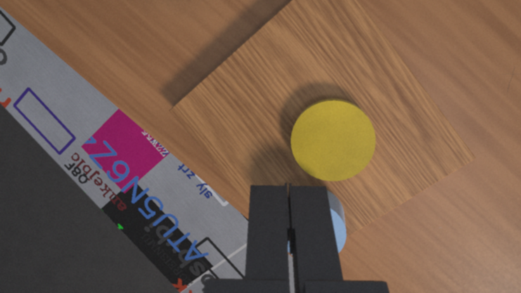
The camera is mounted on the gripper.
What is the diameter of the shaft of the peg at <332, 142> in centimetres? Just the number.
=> 4.8
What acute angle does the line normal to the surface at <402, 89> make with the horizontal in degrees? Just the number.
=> 90
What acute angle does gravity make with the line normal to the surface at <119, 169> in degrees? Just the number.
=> 0
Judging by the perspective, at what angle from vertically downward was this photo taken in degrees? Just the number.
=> 19
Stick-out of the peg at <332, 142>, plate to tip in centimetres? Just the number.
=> 0.8
